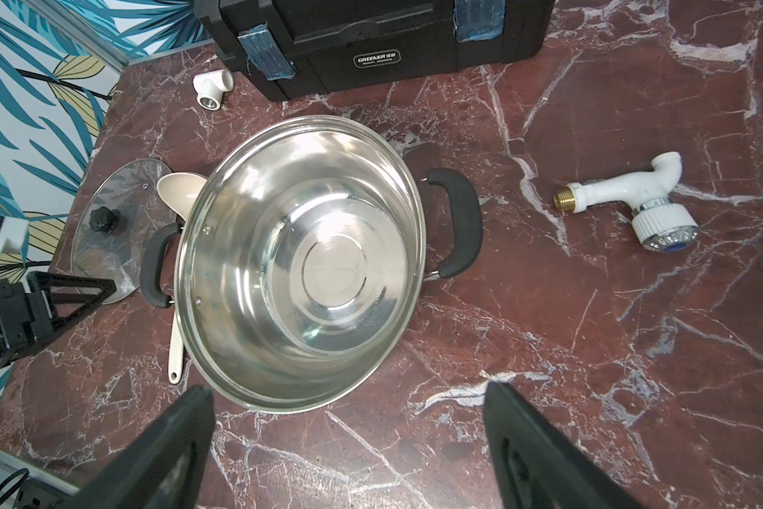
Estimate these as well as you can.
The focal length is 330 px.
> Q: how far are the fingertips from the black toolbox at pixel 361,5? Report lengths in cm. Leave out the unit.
36.4
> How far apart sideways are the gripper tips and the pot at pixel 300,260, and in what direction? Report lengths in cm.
left: 6.2
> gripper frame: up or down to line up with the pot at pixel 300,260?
down
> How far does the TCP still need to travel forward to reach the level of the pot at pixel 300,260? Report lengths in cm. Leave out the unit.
29.5
